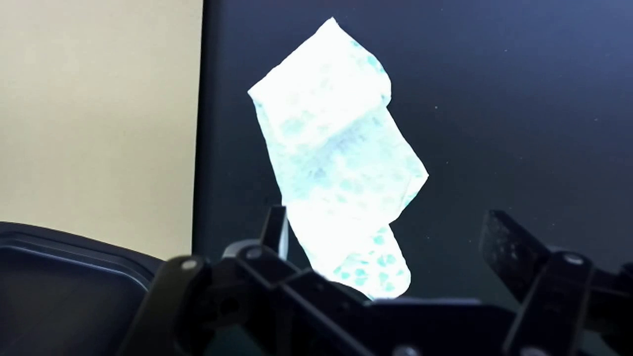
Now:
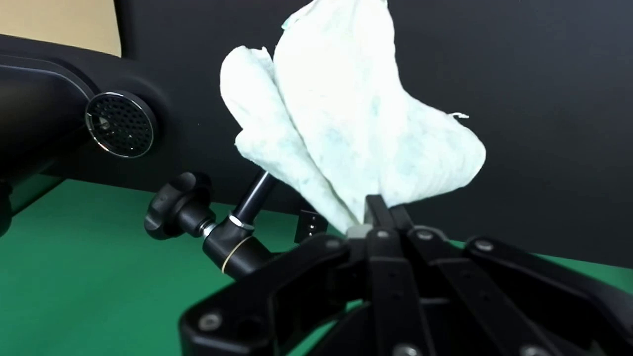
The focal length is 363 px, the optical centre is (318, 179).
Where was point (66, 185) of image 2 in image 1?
hidden
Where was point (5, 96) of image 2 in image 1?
[83, 313]
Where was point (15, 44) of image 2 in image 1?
[94, 244]
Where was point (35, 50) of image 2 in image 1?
[111, 250]
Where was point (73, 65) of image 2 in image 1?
[144, 265]
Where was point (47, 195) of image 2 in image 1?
hidden
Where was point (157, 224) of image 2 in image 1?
out of view
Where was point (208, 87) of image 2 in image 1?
hidden
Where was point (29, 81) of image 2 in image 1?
[104, 285]
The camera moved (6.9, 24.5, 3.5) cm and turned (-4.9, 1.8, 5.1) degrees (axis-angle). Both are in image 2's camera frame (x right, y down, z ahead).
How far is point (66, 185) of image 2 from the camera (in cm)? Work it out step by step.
Same point in image 1: hidden, so can't triangulate
Depth by eye ≈ 89.8 cm
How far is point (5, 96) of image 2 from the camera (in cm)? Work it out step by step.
Same point in image 1: (83, 313)
Lens distortion: small
Without the rotation = (83, 313) rotated by (4.9, -1.8, -5.1) degrees = (85, 301)
Parallax in y = 301 - 96 = 205 px
Pixels from centre = 301 - 179 = 122 px
Depth = (focal length * move down - pixels from centre * move ahead) / parallax = (363 * 24.5 - 122 * 3.5) / 205 = (8893.5 - 427) / 205 = 8466.5 / 205 = 41.3 cm
